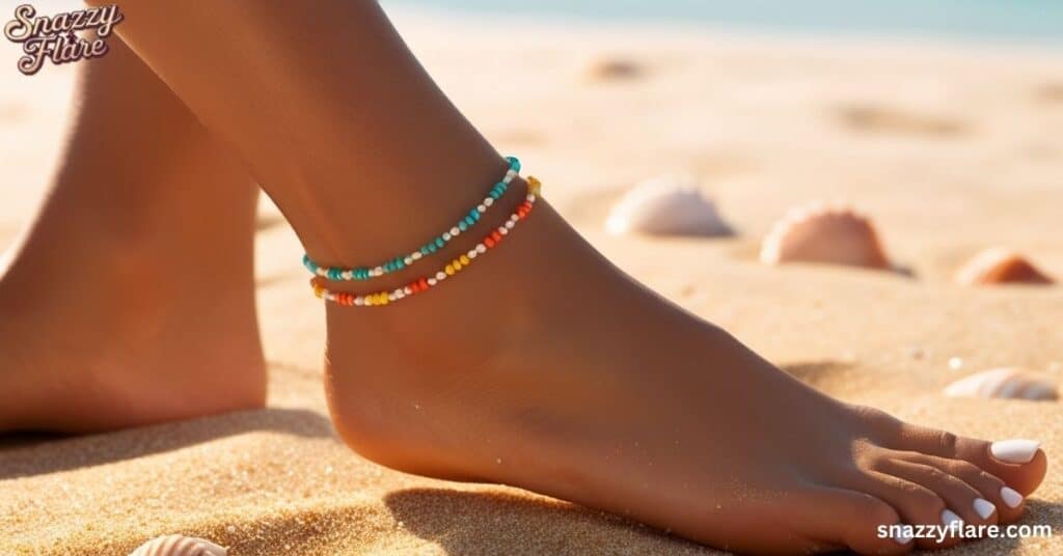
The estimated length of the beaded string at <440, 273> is 7.7 centimetres.
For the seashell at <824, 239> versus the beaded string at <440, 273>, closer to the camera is the beaded string.
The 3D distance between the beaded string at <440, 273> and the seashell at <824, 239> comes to 39.8 centimetres.
